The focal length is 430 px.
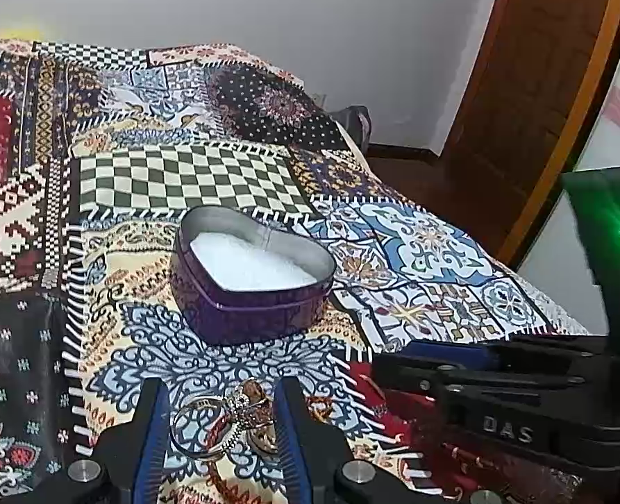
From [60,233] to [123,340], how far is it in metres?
0.132

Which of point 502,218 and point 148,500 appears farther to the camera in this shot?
point 502,218

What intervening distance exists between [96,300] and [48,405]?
0.239ft

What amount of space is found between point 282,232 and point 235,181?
0.113m

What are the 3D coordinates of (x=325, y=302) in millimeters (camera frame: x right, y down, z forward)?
(10, 31, 269)

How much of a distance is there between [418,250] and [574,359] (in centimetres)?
22.7

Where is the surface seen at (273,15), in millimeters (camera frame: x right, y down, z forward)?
(-99, -921, 1479)

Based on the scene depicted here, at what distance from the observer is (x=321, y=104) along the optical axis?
1.866 metres

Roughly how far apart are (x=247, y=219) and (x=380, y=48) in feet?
5.947

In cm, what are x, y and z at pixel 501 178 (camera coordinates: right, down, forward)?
(94.6, -36.1, 191.5)

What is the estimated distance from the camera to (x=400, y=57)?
6.189ft

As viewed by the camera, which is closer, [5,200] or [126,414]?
[126,414]

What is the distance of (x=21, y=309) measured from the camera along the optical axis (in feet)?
0.639

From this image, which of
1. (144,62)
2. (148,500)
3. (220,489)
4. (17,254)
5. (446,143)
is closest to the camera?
(148,500)

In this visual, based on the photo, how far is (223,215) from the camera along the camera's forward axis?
0.287 meters

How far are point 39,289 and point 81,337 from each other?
0.047m

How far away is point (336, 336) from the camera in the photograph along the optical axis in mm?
248

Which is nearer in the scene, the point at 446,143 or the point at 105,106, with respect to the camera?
the point at 105,106

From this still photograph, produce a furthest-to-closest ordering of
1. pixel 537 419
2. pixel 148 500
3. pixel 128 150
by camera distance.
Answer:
1. pixel 128 150
2. pixel 537 419
3. pixel 148 500

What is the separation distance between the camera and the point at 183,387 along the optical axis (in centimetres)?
18.1

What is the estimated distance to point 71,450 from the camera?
0.157 metres

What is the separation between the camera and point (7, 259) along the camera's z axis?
0.243 metres

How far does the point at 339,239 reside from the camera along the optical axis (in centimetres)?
37.1
